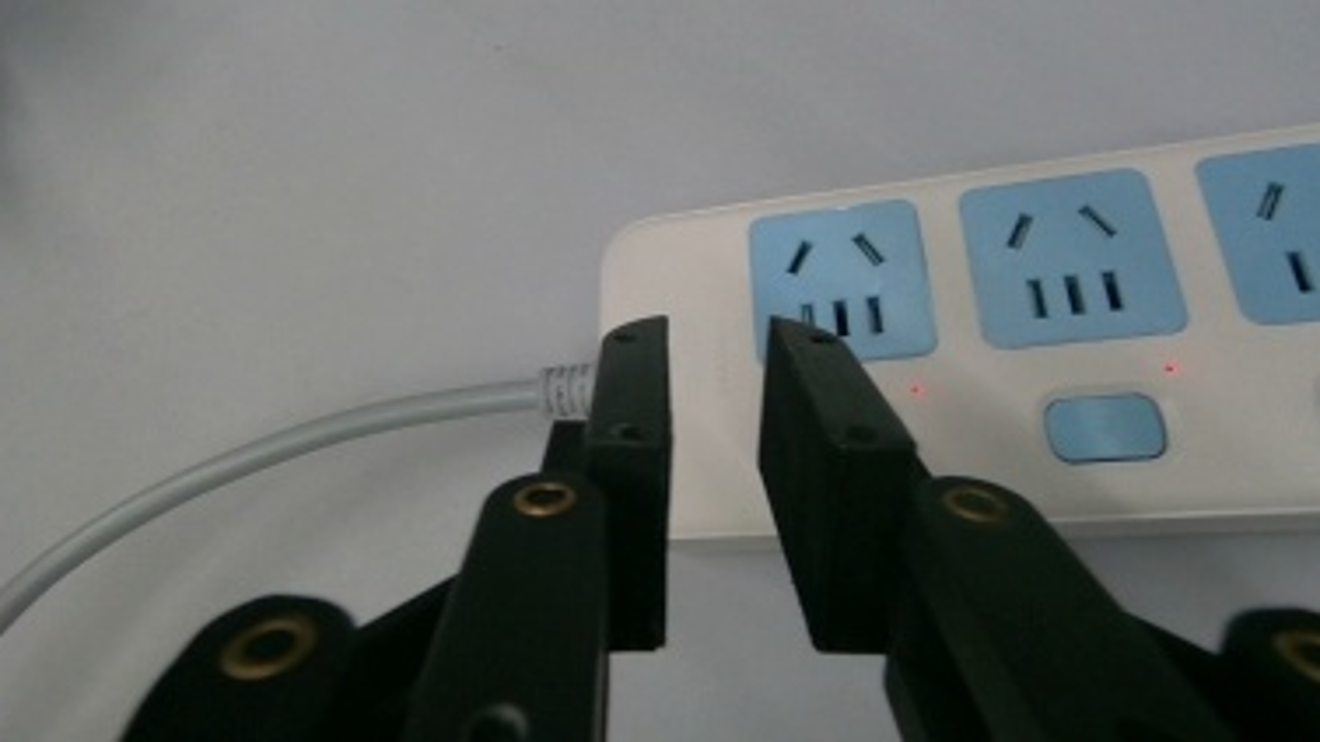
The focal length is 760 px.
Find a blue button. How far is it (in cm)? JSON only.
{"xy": [1108, 428], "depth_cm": 12.8}
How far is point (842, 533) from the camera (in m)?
0.073
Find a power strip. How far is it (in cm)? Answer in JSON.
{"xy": [1108, 313], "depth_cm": 13.5}
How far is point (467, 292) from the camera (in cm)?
20.9
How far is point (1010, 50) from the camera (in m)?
0.191
